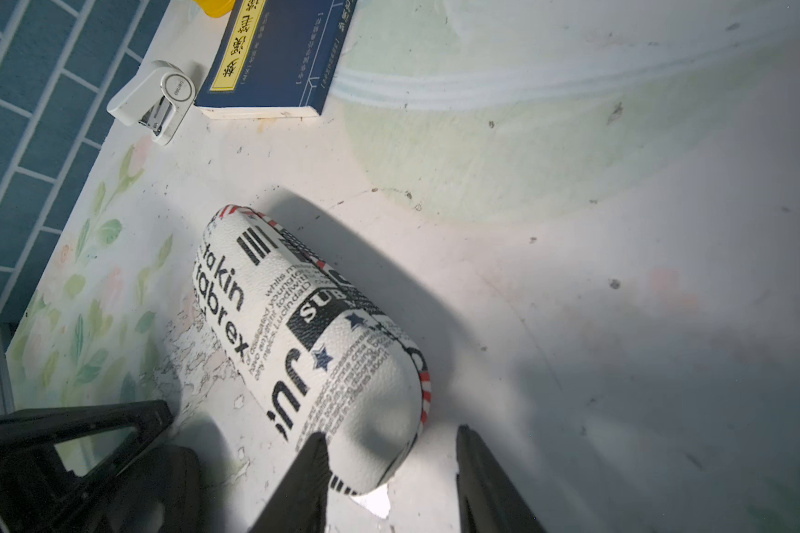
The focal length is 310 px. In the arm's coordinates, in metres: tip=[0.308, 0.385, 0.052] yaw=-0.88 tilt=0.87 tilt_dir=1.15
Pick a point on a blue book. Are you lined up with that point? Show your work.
Blue book: pixel (279, 43)
Spot straight below the gripper: (415, 432)
Offset right in the picture ≈ -0.104 m
Offset up in the picture ≈ 0.230 m
Picture right, in the arm's axes = (cos(yaw), sin(yaw)) = (cos(-0.88), sin(-0.88)) = (0.637, -0.771)
Picture up, in the arm's axes = (-sin(yaw), cos(yaw)) = (0.771, 0.637)
Move = offset right × picture right + offset up × picture up = -0.104 × (0.637, -0.771) + 0.230 × (0.771, 0.637) = (0.111, 0.227) m
Goal = tip + move = (0.308, 0.385) + (0.111, 0.227) = (0.419, 0.612) m
Length of the move = √(0.111² + 0.227²) = 0.253 m
Lined up (within 0.02 m)? 0.253 ≥ 0.02, so no
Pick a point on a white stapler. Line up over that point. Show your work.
White stapler: pixel (155, 101)
Spot straight below the gripper: (415, 432)
Offset right in the picture ≈ -0.245 m
Offset up in the picture ≈ 0.232 m
Picture right, in the arm's axes = (cos(yaw), sin(yaw)) = (cos(-0.88), sin(-0.88)) = (0.637, -0.771)
Picture up, in the arm's axes = (-sin(yaw), cos(yaw)) = (0.771, 0.637)
Move = offset right × picture right + offset up × picture up = -0.245 × (0.637, -0.771) + 0.232 × (0.771, 0.637) = (0.023, 0.337) m
Goal = tip + move = (0.308, 0.385) + (0.023, 0.337) = (0.331, 0.722) m
Length of the move = √(0.023² + 0.337²) = 0.338 m
Lined up before the move (within 0.02 m)? 0.338 ≥ 0.02, so no
